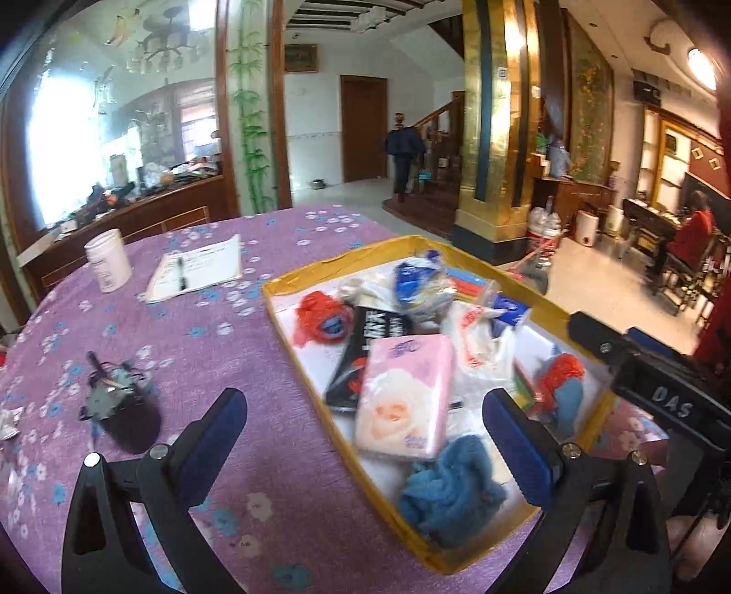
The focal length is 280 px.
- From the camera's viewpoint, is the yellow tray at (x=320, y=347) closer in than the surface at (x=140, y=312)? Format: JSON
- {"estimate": true}
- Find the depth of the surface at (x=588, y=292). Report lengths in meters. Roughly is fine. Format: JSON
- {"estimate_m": 1.8}
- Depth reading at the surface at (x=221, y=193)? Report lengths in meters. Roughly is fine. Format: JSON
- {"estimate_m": 1.0}
